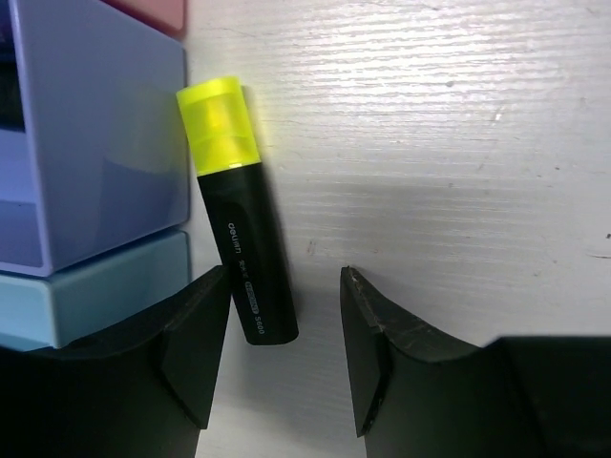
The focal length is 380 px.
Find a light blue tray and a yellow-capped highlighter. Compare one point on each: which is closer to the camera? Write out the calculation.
Light blue tray: at (53, 310), depth ≈ 9.7 cm
Yellow-capped highlighter: at (213, 105), depth ≈ 13.3 cm
Comparison: 9.7 < 13.3
Closer: light blue tray
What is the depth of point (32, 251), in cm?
10.5
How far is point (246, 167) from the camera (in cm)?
13.9
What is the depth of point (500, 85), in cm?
12.4
